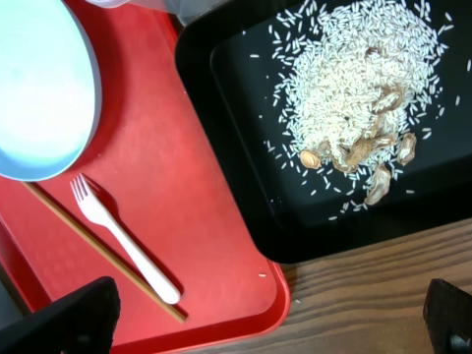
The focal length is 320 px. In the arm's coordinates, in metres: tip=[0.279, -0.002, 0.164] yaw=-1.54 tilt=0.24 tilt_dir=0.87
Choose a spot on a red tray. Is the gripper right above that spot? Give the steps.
Red tray: pixel (148, 157)
Going straight down, the gripper lands at: (310, 164)
Offset right in the picture ≈ -0.145 m
Offset up in the picture ≈ -0.002 m
Picture right, in the arm's axes = (cos(yaw), sin(yaw)) = (cos(-1.54), sin(-1.54)) = (0.031, -1.000)
Picture up, in the arm's axes = (-sin(yaw), cos(yaw)) = (1.000, 0.031)
Move = offset right * picture right + offset up * picture up = -0.145 * (0.031, -1.000) + (-0.002) * (1.000, 0.031) = (-0.006, 0.145) m
Target = tip + move = (0.279, -0.002) + (-0.006, 0.145) = (0.273, 0.143) m
Length of the move = sqrt((-0.006)^2 + 0.145^2) = 0.145 m
Lined up (within 0.02 m)? 0.145 >= 0.02, so no
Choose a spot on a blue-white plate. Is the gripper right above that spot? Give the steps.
Blue-white plate: pixel (30, 88)
Going straight down, the gripper lands at: (310, 164)
Offset right in the picture ≈ -0.255 m
Offset up in the picture ≈ 0.059 m
Picture right, in the arm's axes = (cos(yaw), sin(yaw)) = (cos(-1.54), sin(-1.54)) = (0.031, -1.000)
Picture up, in the arm's axes = (-sin(yaw), cos(yaw)) = (1.000, 0.031)
Move = offset right * picture right + offset up * picture up = -0.255 * (0.031, -1.000) + 0.059 * (1.000, 0.031) = (0.051, 0.257) m
Target = tip + move = (0.279, -0.002) + (0.051, 0.257) = (0.330, 0.255) m
Length of the move = sqrt(0.051^2 + 0.257^2) = 0.262 m
Lined up (within 0.02 m)? 0.262 >= 0.02, so no
